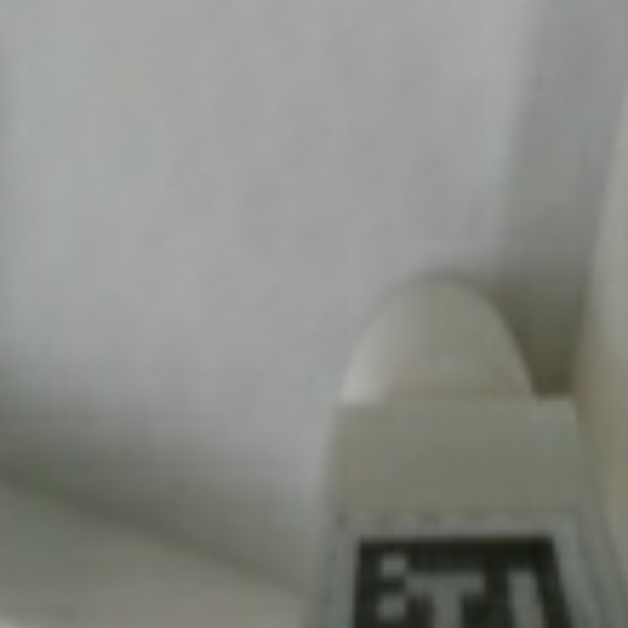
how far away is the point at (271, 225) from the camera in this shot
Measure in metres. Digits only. 0.14
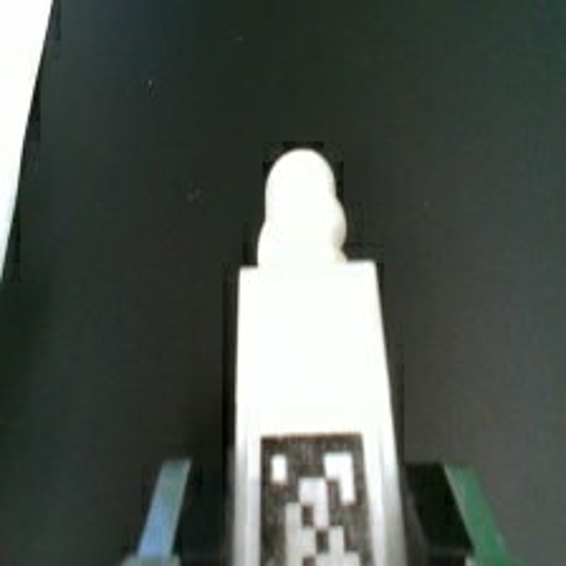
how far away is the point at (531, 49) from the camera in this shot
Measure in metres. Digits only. 0.15
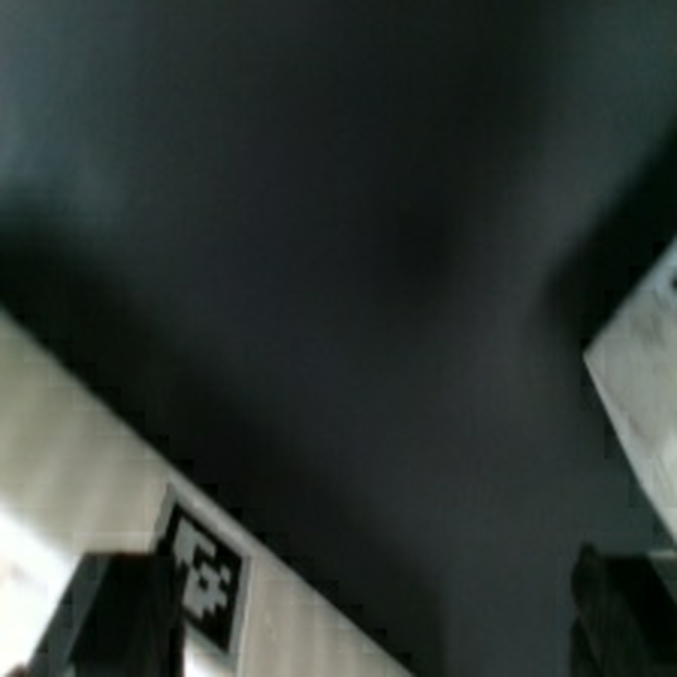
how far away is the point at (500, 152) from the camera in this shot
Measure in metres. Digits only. 0.12
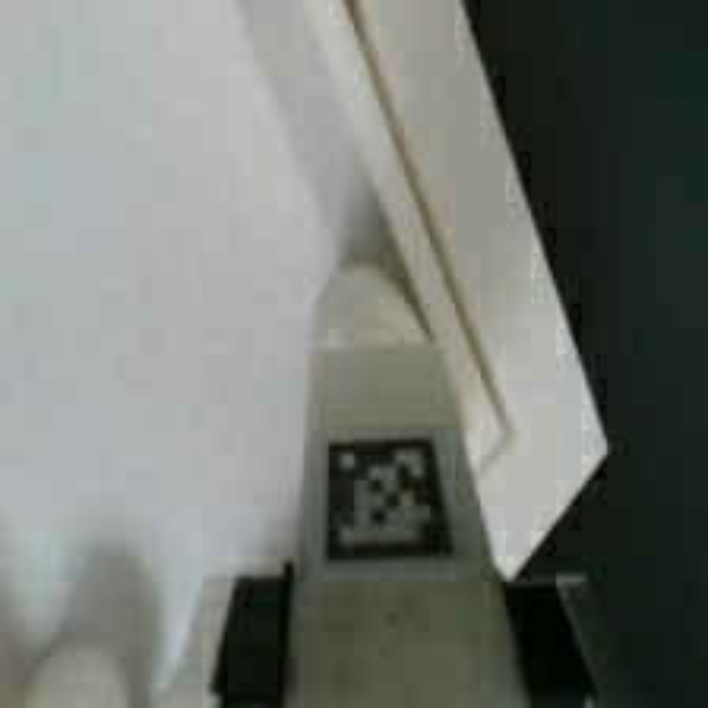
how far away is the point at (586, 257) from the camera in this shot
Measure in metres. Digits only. 0.16
